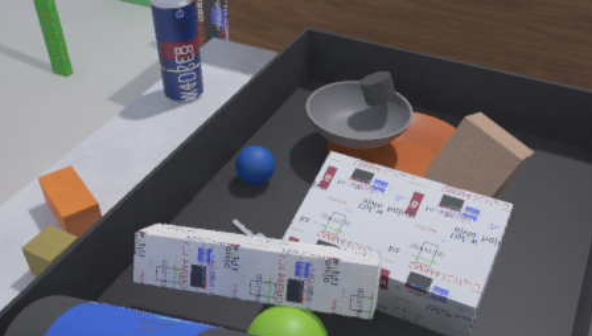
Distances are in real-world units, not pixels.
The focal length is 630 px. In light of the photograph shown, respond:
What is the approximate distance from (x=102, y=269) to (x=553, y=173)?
1.627 feet

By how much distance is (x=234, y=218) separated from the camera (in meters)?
0.649

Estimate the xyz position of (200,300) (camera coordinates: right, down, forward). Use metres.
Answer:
(-0.087, 0.121, 0.561)

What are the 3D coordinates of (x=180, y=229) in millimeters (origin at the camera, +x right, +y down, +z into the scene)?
(-97, 52, 520)

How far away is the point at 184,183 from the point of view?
0.648 meters

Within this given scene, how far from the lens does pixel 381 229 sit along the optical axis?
0.526m

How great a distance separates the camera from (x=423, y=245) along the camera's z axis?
1.681ft

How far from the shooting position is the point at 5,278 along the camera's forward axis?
0.584 meters

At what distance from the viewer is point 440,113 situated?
31.93 inches

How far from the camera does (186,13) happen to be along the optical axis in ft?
2.506

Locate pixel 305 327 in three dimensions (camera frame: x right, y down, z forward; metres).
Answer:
(0.007, 0.119, 0.459)

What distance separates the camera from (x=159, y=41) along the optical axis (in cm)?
78.5

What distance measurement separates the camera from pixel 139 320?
0.402 meters
